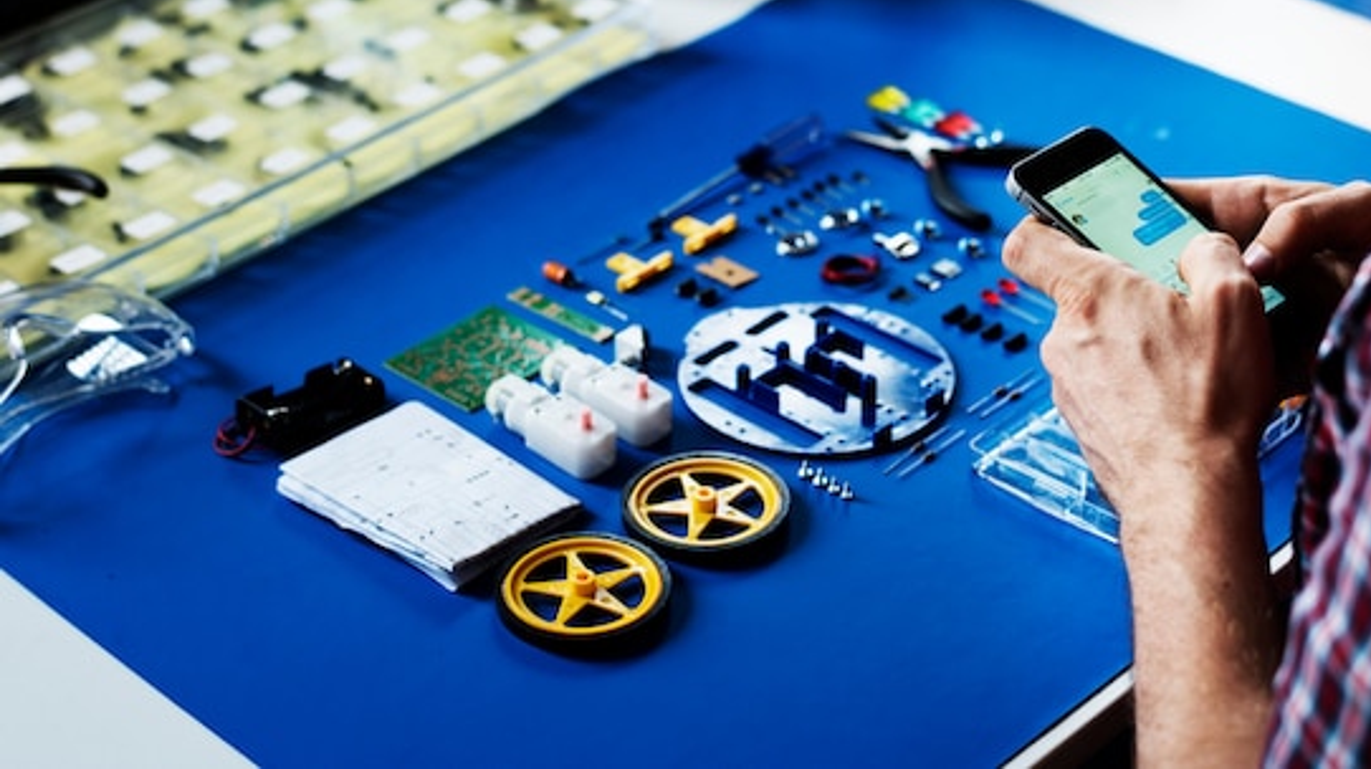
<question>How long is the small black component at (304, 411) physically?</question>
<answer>7 centimeters</answer>
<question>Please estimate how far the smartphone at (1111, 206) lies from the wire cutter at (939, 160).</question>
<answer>23 centimeters</answer>
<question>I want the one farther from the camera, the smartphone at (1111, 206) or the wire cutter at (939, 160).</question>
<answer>the wire cutter</answer>
